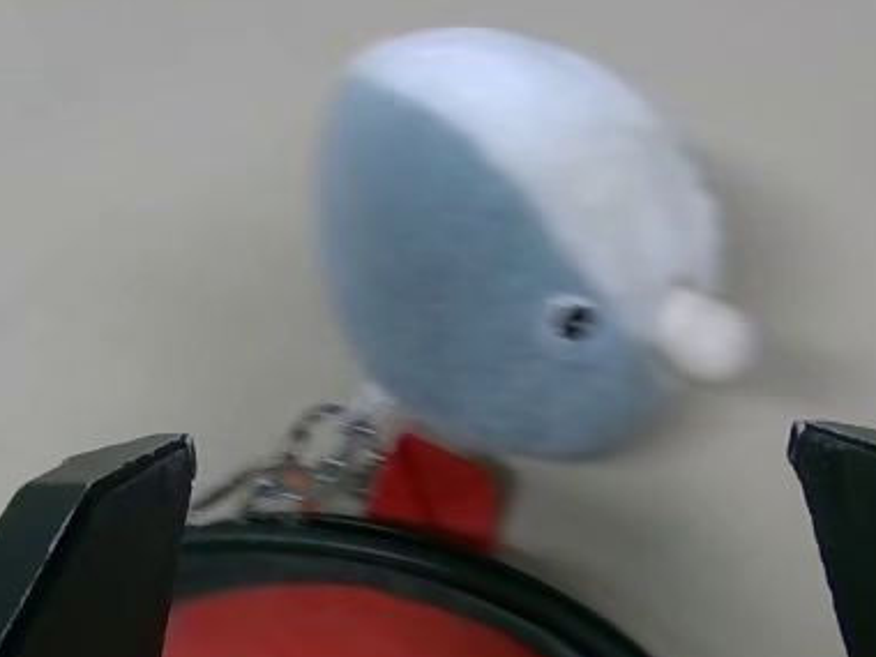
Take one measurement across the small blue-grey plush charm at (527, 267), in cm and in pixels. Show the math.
Actual size ≈ 7.8 cm
Opposite edges: (458, 32), (583, 454)
Apparent size = √((583 - 458)² + (454 - 32)²) = 440 px
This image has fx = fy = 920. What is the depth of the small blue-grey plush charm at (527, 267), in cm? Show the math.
Depth = focal length · actual size / apparent size = 920 · 7.8 / 440 = 16.3 cm
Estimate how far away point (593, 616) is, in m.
0.149
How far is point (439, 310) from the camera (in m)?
0.160
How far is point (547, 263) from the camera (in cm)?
15.1
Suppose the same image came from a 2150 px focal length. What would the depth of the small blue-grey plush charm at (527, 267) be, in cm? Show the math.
Depth = focal length · actual size / apparent size = 2150 · 7.8 / 440 = 38.1 cm
